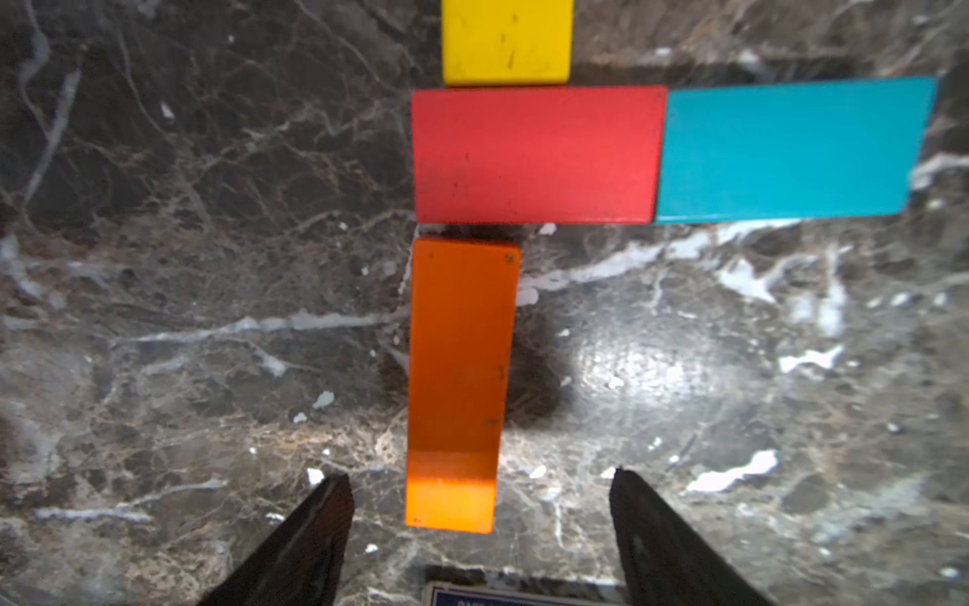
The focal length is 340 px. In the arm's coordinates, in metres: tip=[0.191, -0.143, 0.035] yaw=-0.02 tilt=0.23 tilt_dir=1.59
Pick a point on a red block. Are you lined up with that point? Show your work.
Red block: pixel (535, 154)
Going straight down, the gripper lands at: (476, 460)
Offset right in the image ≈ 0.014 m
Offset up in the image ≈ 0.082 m
Image right, in the arm's axes = (cos(yaw), sin(yaw)) = (cos(-0.02), sin(-0.02)) = (1.000, -0.020)
Image up, in the arm's axes = (-sin(yaw), cos(yaw)) = (0.020, 1.000)
Move = offset right × image right + offset up × image up = 0.014 × (1.000, -0.020) + 0.082 × (0.020, 1.000) = (0.016, 0.082) m
Target = tip + move = (0.191, -0.143) + (0.016, 0.082) = (0.207, -0.061) m
Length of the move = √(0.016² + 0.082²) = 0.084 m
Lined up (within 0.02 m)? 0.084 ≥ 0.02, so no
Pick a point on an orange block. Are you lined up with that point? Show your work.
Orange block: pixel (456, 366)
Going straight down, the gripper lands at: (476, 460)
Offset right in the image ≈ -0.006 m
Offset up in the image ≈ 0.029 m
Image right, in the arm's axes = (cos(yaw), sin(yaw)) = (cos(-0.02), sin(-0.02)) = (1.000, -0.020)
Image up, in the arm's axes = (-sin(yaw), cos(yaw)) = (0.020, 1.000)
Move = offset right × image right + offset up × image up = -0.006 × (1.000, -0.020) + 0.029 × (0.020, 1.000) = (-0.005, 0.029) m
Target = tip + move = (0.191, -0.143) + (-0.005, 0.029) = (0.186, -0.114) m
Length of the move = √((-0.005)² + 0.029²) = 0.029 m
Lined up (within 0.02 m)? 0.029 ≥ 0.02, so no
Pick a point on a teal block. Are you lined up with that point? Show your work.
Teal block: pixel (792, 150)
Going straight down, the gripper lands at: (476, 460)
Offset right in the image ≈ 0.075 m
Offset up in the image ≈ 0.083 m
Image right, in the arm's axes = (cos(yaw), sin(yaw)) = (cos(-0.02), sin(-0.02)) = (1.000, -0.020)
Image up, in the arm's axes = (-sin(yaw), cos(yaw)) = (0.020, 1.000)
Move = offset right × image right + offset up × image up = 0.075 × (1.000, -0.020) + 0.083 × (0.020, 1.000) = (0.077, 0.082) m
Target = tip + move = (0.191, -0.143) + (0.077, 0.082) = (0.268, -0.061) m
Length of the move = √(0.077² + 0.082²) = 0.112 m
Lined up (within 0.02 m)? 0.112 ≥ 0.02, so no
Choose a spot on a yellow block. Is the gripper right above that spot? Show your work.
Yellow block: pixel (506, 42)
Going straight down, the gripper lands at: (476, 460)
Offset right in the image ≈ 0.007 m
Offset up in the image ≈ 0.105 m
Image right, in the arm's axes = (cos(yaw), sin(yaw)) = (cos(-0.02), sin(-0.02)) = (1.000, -0.020)
Image up, in the arm's axes = (-sin(yaw), cos(yaw)) = (0.020, 1.000)
Move = offset right × image right + offset up × image up = 0.007 × (1.000, -0.020) + 0.105 × (0.020, 1.000) = (0.009, 0.105) m
Target = tip + move = (0.191, -0.143) + (0.009, 0.105) = (0.200, -0.038) m
Length of the move = √(0.009² + 0.105²) = 0.105 m
Lined up (within 0.02 m)? 0.105 ≥ 0.02, so no
